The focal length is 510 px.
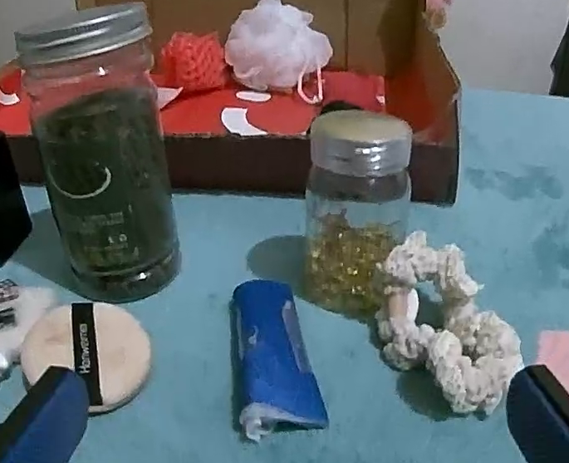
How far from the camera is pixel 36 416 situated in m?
0.086

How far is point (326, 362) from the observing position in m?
0.196

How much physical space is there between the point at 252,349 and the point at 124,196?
3.26 inches

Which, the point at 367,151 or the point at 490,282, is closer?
the point at 367,151

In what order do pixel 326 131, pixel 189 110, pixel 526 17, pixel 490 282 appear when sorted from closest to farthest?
pixel 326 131, pixel 490 282, pixel 189 110, pixel 526 17

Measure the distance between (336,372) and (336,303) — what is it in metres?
0.037

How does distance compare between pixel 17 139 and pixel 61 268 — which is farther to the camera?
pixel 17 139

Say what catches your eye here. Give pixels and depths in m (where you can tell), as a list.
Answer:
- blue tissue pack [277,362]: 0.176 m
- tall dark jar [103,155]: 0.192 m
- cream knitted scrunchie [448,333]: 0.177 m
- white bath pouf [277,42]: 0.440 m
- beige powder puff [86,346]: 0.187 m
- red mesh puff [194,59]

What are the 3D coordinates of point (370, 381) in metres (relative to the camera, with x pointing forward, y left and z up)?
(0.187, -0.033, -0.057)

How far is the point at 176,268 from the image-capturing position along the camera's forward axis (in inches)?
9.69

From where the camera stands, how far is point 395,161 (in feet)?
0.627

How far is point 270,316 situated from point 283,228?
8.8cm

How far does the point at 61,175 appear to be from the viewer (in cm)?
19.5

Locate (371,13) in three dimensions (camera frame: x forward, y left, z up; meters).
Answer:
(0.472, -0.087, 0.218)

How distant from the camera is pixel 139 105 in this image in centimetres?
19.6

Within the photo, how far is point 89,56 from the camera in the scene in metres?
0.170

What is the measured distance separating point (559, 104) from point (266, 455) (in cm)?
47.0

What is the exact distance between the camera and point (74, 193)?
7.81 inches
